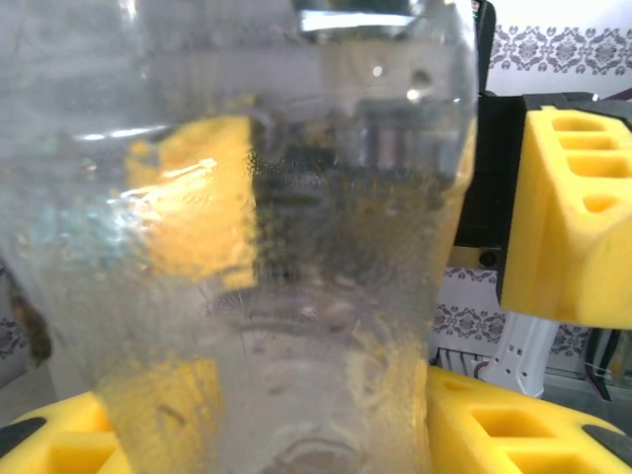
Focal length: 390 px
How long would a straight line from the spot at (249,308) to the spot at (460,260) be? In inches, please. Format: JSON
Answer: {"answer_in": 4.2}
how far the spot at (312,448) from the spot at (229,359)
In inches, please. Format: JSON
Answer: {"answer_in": 0.8}
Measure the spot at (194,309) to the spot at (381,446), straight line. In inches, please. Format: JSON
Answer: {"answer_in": 1.5}
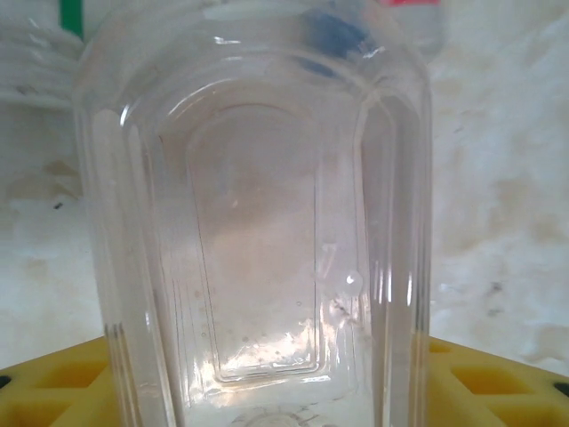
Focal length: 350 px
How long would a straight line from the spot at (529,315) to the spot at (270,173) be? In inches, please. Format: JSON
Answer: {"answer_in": 8.6}
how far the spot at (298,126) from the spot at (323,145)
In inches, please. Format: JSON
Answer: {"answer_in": 0.5}
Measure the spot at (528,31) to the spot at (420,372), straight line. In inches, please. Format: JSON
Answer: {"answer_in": 9.6}
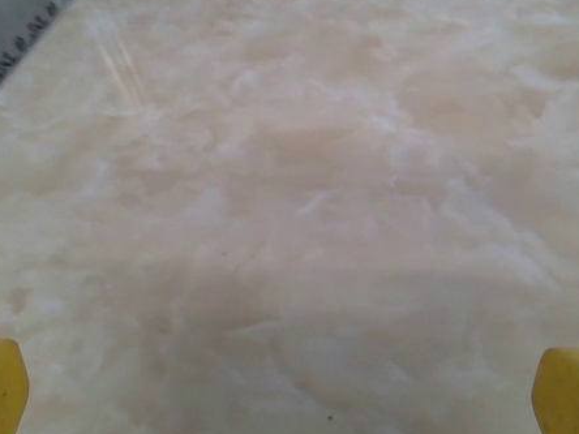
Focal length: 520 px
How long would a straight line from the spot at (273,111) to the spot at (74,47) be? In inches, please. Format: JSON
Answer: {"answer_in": 6.8}
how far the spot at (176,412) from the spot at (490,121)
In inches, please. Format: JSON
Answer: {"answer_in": 7.4}
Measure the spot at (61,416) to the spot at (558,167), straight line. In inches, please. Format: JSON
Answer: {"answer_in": 8.8}
